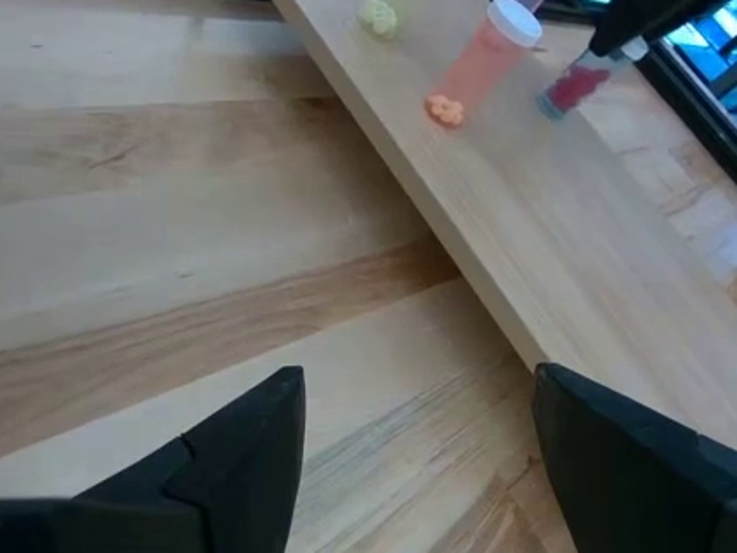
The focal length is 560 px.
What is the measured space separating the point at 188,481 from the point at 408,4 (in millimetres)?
343

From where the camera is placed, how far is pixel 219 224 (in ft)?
0.814

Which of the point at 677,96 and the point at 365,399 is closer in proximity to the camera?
the point at 365,399

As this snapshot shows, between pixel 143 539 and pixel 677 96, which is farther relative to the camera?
pixel 677 96

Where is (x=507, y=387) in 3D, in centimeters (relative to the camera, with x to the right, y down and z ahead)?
(7.0, 5.6, 28.2)

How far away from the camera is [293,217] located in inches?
10.72

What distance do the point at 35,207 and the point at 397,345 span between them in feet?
0.521

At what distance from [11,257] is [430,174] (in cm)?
17.4

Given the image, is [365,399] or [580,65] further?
[580,65]

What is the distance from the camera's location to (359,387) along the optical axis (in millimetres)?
239

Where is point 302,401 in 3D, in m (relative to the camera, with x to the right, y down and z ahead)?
(-0.011, 0.022, 0.097)

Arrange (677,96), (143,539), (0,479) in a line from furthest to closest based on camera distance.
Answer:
(677,96) > (0,479) > (143,539)

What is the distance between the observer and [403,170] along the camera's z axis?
26.5 centimetres

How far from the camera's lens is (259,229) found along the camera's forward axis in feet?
0.846

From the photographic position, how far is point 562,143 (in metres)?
0.353

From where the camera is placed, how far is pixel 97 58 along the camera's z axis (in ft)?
0.865

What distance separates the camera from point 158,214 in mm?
235

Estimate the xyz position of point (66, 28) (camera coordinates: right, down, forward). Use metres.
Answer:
(-0.141, -0.116, 0.263)

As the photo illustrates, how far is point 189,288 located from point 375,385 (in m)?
0.088

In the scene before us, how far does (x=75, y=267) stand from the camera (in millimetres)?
205

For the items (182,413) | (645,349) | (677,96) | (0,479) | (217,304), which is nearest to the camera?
(0,479)

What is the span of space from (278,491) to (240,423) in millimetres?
13

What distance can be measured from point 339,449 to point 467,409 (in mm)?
72
